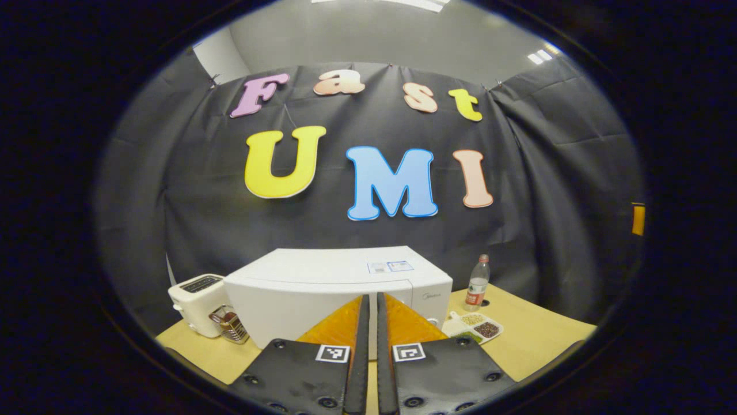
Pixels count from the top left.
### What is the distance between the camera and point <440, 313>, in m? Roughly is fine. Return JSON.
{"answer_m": 0.28}

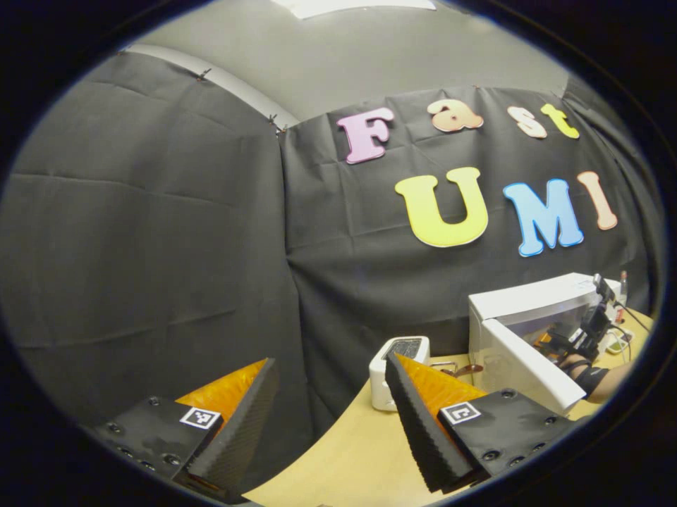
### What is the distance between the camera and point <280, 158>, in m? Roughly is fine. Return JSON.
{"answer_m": 1.12}

